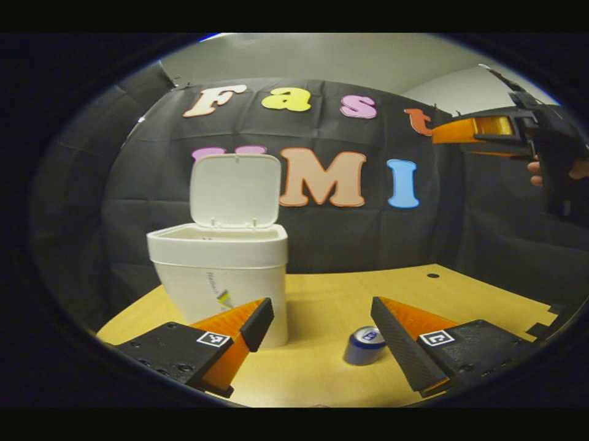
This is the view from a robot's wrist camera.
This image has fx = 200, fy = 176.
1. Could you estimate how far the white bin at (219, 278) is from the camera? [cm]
24
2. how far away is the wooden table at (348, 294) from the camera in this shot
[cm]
57
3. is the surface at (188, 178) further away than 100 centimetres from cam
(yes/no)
no
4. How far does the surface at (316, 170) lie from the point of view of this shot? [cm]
75
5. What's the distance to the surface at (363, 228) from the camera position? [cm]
78
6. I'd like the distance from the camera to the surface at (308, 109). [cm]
76
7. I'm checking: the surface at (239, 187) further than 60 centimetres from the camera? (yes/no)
no
